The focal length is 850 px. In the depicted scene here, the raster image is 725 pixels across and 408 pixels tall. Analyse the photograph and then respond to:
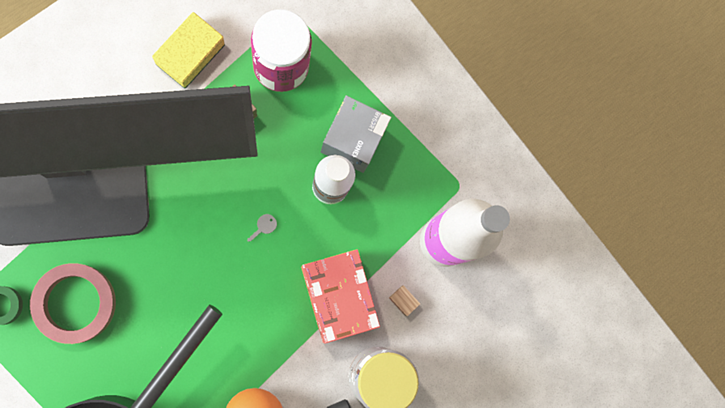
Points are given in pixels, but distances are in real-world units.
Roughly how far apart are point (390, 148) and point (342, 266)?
20.3cm

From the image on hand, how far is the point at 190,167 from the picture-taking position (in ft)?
4.068

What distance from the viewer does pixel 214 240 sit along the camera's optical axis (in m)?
1.230

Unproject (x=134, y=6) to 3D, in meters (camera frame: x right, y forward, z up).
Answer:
(-0.337, 1.263, 0.292)

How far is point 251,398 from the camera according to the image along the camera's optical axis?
1143mm

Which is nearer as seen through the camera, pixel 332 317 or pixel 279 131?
pixel 332 317

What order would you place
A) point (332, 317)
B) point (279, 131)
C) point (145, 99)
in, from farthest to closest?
point (279, 131)
point (332, 317)
point (145, 99)

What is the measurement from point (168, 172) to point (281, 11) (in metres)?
0.287

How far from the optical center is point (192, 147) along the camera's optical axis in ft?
3.447

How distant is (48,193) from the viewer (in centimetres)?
120.5

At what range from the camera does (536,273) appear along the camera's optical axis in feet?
4.172

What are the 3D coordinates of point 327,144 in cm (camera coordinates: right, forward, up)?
(-4.9, 118.9, 8.3)

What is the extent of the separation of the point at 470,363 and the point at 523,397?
0.304ft

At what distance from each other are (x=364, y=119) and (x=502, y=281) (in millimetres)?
317

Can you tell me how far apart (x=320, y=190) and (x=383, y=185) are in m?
0.128

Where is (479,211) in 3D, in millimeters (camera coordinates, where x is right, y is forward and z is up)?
(141, 1027, -9)

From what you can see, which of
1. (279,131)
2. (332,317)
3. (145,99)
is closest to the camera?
(145,99)

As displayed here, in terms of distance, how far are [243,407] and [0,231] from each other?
0.422m

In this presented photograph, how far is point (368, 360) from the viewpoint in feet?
3.639

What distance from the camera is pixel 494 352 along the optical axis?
125.0 cm

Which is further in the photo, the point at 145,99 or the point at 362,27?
the point at 362,27

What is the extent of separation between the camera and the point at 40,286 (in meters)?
1.174

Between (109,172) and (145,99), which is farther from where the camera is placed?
(109,172)
